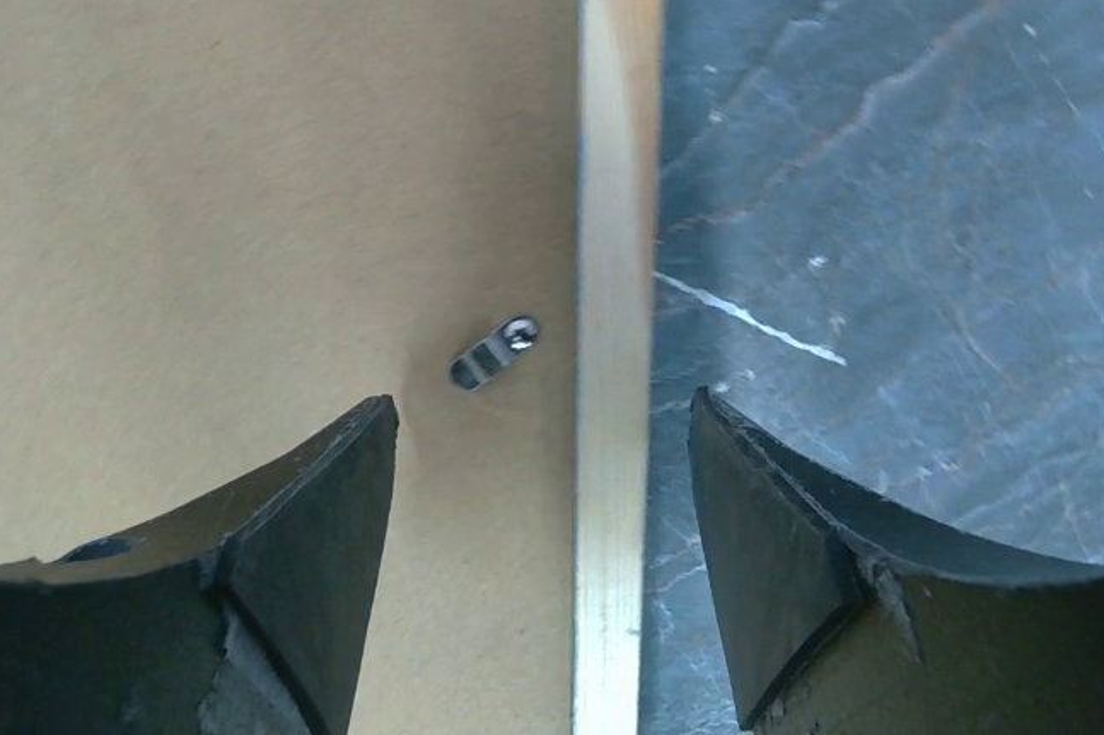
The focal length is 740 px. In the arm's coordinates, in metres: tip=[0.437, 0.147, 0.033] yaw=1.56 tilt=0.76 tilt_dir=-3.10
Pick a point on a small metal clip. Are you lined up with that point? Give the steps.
Small metal clip: pixel (480, 364)
Spot straight below the gripper: (547, 388)
Gap right in the picture ~ -0.015 m
Gap up in the picture ~ 0.006 m
Picture right, in the arm's axes = (cos(yaw), sin(yaw)) = (cos(1.56), sin(1.56)) = (0.011, 1.000)
Picture up, in the arm's axes = (-sin(yaw), cos(yaw)) = (-1.000, 0.011)
Move = gap right * picture right + gap up * picture up = -0.015 * (0.011, 1.000) + 0.006 * (-1.000, 0.011) = (-0.006, -0.015) m
Goal = tip + move = (0.437, 0.147) + (-0.006, -0.015) = (0.431, 0.132) m
Distance to move = sqrt((-0.006)**2 + (-0.015)**2) = 0.016 m
Lined up (within 0.02 m)? 0.016 < 0.02, so yes
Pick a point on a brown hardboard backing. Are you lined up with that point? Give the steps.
Brown hardboard backing: pixel (203, 137)
Spot straight below the gripper: (547, 388)
Gap right in the picture ~ -0.077 m
Gap up in the picture ~ 0.057 m
Picture right, in the arm's axes = (cos(yaw), sin(yaw)) = (cos(1.56), sin(1.56)) = (0.011, 1.000)
Picture up, in the arm's axes = (-sin(yaw), cos(yaw)) = (-1.000, 0.011)
Move = gap right * picture right + gap up * picture up = -0.077 * (0.011, 1.000) + 0.057 * (-1.000, 0.011) = (-0.058, -0.076) m
Goal = tip + move = (0.437, 0.147) + (-0.058, -0.076) = (0.379, 0.071) m
Distance to move = sqrt((-0.058)**2 + (-0.076)**2) = 0.096 m
Lined up (within 0.02 m)? 0.096 >= 0.02, so no
